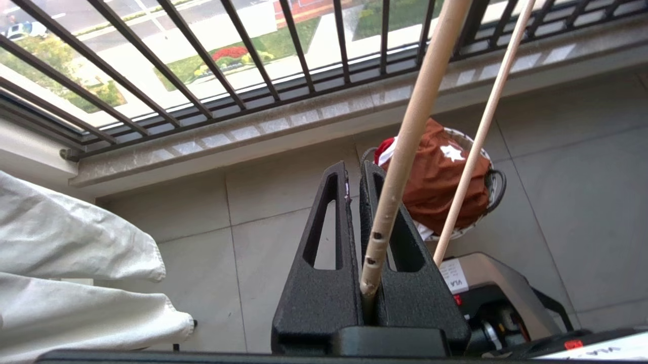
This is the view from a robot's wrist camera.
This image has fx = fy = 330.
pixel of the laundry basket:
[498, 185]
the spot at pixel [408, 65] depth:
1129 mm
